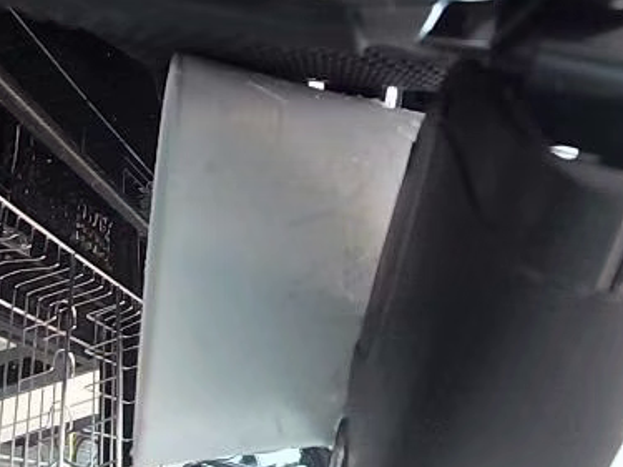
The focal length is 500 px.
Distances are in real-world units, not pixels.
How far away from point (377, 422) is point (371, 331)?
0.014 metres

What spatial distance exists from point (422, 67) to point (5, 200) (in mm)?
581

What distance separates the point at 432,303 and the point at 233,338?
5.1 cm

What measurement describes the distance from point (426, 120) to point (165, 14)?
3.5 centimetres

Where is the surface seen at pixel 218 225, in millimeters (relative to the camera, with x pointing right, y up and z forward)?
(-18, 2, 100)

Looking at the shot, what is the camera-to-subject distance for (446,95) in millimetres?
60

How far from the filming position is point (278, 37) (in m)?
0.064

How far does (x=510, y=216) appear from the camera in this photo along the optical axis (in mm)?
54

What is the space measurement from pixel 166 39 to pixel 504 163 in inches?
2.04

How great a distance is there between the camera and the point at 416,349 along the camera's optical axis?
0.228 ft

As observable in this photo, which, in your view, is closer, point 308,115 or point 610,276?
point 610,276

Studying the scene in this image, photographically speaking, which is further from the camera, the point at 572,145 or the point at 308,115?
the point at 308,115

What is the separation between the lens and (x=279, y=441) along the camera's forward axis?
10.3cm

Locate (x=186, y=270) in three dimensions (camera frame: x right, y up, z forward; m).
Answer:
(-0.024, -0.007, 0.100)

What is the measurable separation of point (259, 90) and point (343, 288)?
4.3 cm

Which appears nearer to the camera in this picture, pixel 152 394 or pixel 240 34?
pixel 240 34

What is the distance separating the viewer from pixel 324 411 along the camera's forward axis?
0.105 meters

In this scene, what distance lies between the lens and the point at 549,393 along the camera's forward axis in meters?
0.061

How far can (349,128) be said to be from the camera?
10.1 centimetres

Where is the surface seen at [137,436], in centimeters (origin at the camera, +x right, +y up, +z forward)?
(-3.4, -3.9, 10.6)

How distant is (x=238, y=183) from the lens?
9.9 cm
